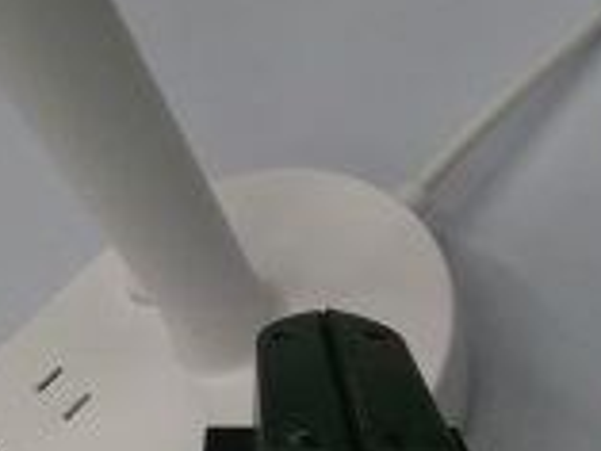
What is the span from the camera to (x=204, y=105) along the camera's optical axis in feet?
0.95

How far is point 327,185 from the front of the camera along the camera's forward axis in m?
0.21

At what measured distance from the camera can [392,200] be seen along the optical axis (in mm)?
204

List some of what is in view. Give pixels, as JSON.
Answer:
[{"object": "white cord", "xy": [576, 40]}]

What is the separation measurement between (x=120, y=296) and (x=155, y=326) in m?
0.02

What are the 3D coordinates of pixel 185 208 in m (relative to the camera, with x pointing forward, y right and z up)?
(0.151, -0.021, 0.003)

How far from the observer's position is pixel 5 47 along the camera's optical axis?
0.12m

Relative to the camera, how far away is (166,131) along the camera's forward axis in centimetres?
14.2

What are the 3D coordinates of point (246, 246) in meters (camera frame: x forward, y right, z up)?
(0.203, -0.013, -0.005)

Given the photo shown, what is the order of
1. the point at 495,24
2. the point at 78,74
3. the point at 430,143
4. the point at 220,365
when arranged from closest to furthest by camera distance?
1. the point at 78,74
2. the point at 220,365
3. the point at 430,143
4. the point at 495,24

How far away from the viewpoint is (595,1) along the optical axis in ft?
0.87

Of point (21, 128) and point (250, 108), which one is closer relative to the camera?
point (250, 108)

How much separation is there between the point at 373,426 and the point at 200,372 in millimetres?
107

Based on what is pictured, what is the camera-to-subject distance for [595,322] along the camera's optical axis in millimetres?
200

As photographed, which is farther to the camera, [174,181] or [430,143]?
[430,143]

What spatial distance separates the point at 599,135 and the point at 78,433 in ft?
0.52

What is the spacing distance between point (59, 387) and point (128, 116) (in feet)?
0.28

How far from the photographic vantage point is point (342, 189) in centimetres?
20.8
